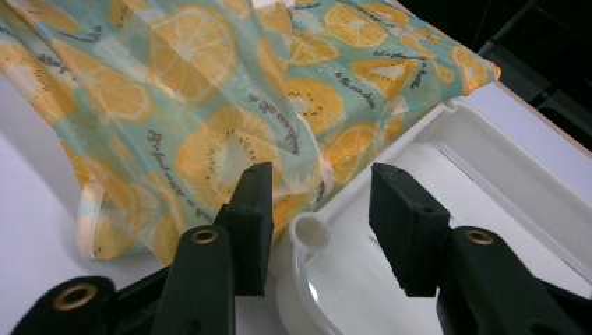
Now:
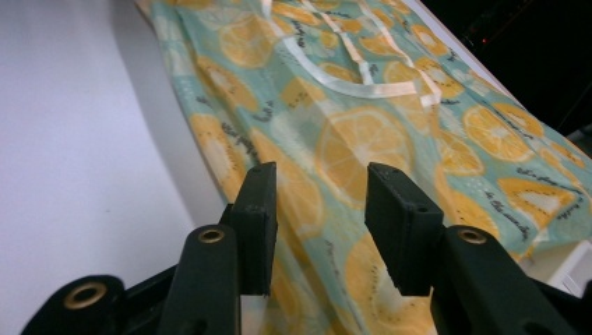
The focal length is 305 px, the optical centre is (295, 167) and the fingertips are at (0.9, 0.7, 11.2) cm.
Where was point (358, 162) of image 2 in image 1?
[182, 59]
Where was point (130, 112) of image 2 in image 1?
out of view
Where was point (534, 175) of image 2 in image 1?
[388, 54]
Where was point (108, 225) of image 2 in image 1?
out of view
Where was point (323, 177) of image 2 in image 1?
[157, 85]
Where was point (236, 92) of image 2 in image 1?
[44, 15]
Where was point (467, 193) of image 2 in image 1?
[318, 78]
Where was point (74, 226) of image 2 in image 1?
out of view
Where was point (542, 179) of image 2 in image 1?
[395, 56]
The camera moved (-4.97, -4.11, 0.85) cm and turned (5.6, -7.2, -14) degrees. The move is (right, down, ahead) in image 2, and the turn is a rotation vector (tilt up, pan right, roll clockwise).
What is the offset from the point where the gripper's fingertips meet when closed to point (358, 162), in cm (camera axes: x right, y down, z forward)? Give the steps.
In image 1: (182, 59)
Lens distortion: small
Without the rotation = (182, 59) rotated by (-5.6, 7.2, 14) degrees = (250, 76)
Parallax in x = 250 - 358 = -108 px
Pixels from centre = 250 - 295 = -45 px
Depth = (focal length × move right - pixels from centre × move ahead) / parallax = (305 × (-4.97) - (-45) × 0.85) / (-108) = (-1515.85 - (-38.25)) / (-108) = -1477.6 / (-108) = 13.7 cm
Right of the camera = (x - centre x) × depth / focal length = (358 - 295) × 13.7 / 305 = 2.8 cm
Down from the camera = (y - centre y) × depth / focal length = (162 - 167) × 13.7 / 305 = -0.2 cm
From the fingertips = (right, down, depth) - fingertips = (2.8, -0.2, 13.7) - (0.9, 0.7, 11.2) = (1.9, -0.9, 2.5) cm
Is that point where the fingertips would close? no
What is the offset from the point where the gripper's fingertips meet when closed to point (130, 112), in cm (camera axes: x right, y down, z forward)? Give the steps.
In image 1: out of view, so can't triangulate
Estimated depth ≈ 15.9 cm
Right of the camera = (x - centre x) × depth / focal length = (130 - 295) × 15.9 / 305 = -8.6 cm
Down from the camera = (y - centre y) × depth / focal length = (112 - 167) × 15.9 / 305 = -2.9 cm
From the fingertips = (right, down, depth) - fingertips = (-8.6, -2.9, 15.9) - (0.9, 0.7, 11.2) = (-9.5, -3.6, 4.7) cm
Is that point where the fingertips would close? no
